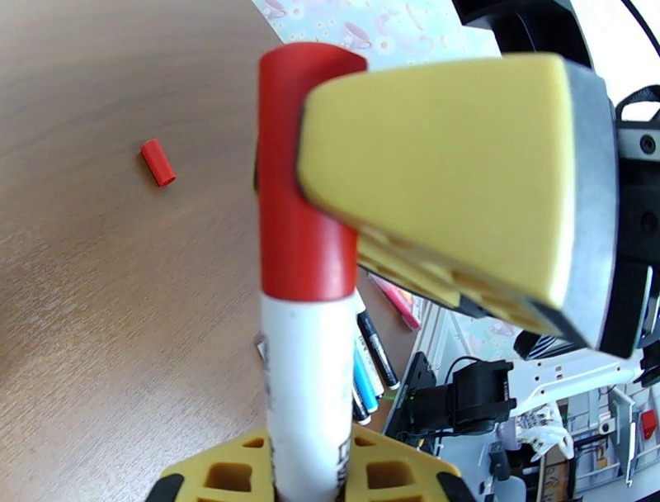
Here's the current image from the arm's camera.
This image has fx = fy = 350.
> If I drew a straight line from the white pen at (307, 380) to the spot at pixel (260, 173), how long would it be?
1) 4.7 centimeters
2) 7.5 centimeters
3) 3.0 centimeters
3
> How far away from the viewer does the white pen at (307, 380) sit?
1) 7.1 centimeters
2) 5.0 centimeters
2
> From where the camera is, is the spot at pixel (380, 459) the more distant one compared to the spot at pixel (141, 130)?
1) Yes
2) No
2
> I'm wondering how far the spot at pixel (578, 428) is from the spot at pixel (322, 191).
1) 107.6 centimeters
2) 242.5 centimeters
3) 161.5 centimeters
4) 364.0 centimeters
4
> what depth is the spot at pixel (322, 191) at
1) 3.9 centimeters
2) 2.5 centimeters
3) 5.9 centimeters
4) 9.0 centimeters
1
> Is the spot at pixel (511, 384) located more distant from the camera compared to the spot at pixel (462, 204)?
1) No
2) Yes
2
